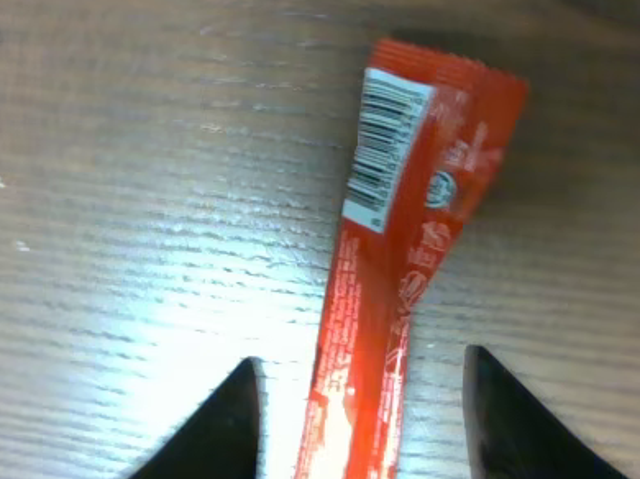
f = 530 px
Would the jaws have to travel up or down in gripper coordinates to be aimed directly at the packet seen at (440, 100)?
up
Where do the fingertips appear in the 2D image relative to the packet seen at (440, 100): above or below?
below
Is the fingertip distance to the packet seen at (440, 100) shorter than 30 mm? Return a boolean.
false
